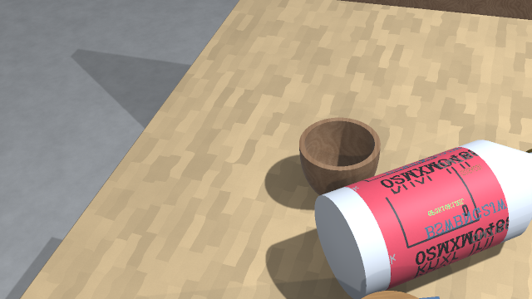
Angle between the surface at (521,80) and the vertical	90 degrees
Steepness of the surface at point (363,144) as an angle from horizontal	84 degrees
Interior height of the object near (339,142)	3.7 centimetres
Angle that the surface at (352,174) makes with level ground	89 degrees
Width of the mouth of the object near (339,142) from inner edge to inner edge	4.6 centimetres
